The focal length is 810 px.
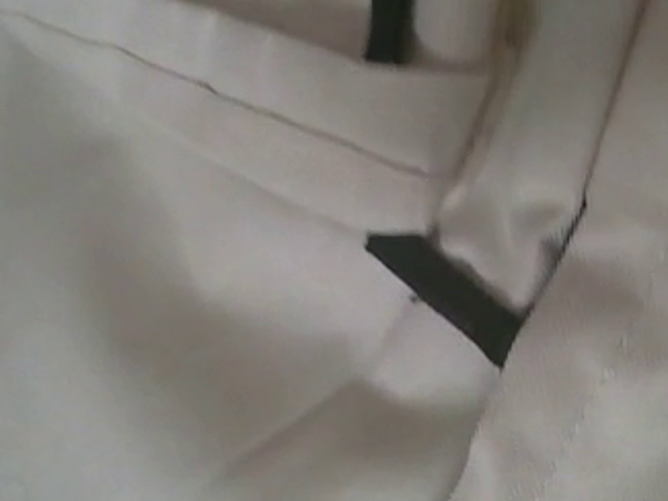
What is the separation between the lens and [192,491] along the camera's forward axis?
0.197 metres

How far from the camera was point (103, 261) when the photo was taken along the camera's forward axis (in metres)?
0.248

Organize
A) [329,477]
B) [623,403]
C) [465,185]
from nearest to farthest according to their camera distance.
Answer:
1. [623,403]
2. [465,185]
3. [329,477]

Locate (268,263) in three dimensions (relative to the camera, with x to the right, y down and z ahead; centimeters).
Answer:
(-1.6, 0.3, 20.4)

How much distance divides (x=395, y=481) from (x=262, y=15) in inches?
4.35

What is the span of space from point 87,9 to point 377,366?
13.6cm

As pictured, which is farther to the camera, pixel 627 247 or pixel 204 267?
pixel 204 267

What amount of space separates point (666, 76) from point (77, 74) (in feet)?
0.636

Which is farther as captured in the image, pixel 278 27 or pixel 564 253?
pixel 278 27

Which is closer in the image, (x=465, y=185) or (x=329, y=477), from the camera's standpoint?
(x=465, y=185)

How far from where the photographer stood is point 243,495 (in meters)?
0.188

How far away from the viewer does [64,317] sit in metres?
0.250

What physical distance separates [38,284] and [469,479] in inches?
6.55

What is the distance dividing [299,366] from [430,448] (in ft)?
0.144

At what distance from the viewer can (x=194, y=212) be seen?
22.6 cm

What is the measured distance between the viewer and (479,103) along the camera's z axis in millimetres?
147

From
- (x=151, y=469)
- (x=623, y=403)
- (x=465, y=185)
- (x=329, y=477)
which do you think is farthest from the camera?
(x=151, y=469)

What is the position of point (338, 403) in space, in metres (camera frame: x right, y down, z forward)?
(0.001, 0.036, 0.188)

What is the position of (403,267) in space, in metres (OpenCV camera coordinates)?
(0.015, 0.004, 0.169)

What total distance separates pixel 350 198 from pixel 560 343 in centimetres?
5.5

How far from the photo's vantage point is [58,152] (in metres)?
0.283

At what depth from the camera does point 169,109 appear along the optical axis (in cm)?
22.4

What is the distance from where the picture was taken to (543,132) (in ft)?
0.459
